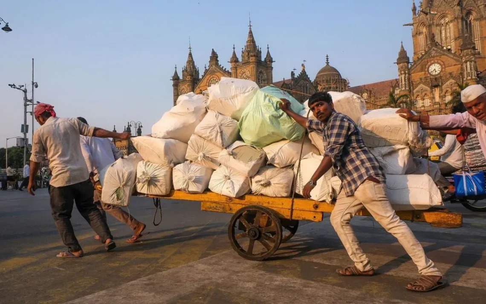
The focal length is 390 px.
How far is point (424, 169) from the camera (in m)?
4.191
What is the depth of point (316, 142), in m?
4.043
